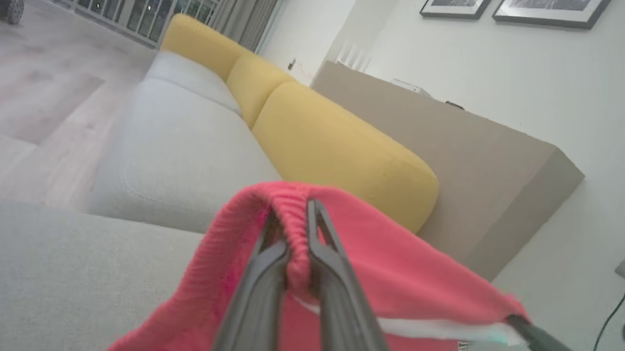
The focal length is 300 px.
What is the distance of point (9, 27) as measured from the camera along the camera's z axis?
76.50 inches

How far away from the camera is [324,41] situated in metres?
2.139

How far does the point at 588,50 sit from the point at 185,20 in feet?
9.180

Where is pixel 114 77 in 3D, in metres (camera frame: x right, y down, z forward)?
(-1.568, -0.782, 2.226)

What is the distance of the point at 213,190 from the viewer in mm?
738

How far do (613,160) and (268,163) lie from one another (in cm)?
109.9

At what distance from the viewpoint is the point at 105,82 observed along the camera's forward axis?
6.629 feet

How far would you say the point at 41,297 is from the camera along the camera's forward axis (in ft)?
0.928

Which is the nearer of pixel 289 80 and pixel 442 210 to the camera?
pixel 442 210

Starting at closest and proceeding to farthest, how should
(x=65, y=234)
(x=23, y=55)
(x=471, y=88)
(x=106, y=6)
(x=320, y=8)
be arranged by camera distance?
(x=65, y=234)
(x=471, y=88)
(x=23, y=55)
(x=320, y=8)
(x=106, y=6)

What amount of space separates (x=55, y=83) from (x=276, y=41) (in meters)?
2.050

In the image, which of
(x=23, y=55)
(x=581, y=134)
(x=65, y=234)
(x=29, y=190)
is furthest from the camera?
(x=23, y=55)

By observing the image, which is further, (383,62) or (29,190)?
(383,62)

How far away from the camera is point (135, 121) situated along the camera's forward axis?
2.967ft

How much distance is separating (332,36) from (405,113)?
1.086 metres

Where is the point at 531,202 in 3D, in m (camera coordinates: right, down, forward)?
(0.619, 0.078, 0.848)

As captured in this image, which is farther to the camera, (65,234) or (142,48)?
(142,48)

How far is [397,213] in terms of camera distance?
896 mm

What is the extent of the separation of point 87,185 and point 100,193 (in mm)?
546

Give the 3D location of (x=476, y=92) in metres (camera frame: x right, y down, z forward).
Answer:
(0.721, -0.367, 1.331)

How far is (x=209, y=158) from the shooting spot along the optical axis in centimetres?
86.7

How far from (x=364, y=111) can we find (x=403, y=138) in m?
0.336

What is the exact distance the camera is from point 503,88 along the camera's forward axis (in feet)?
4.043
